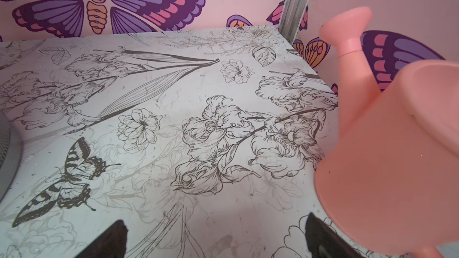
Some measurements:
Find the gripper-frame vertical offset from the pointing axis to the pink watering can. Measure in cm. up by 1.2 centimetres
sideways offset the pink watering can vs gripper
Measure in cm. right by 11.1 centimetres
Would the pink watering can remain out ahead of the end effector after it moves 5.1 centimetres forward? nope
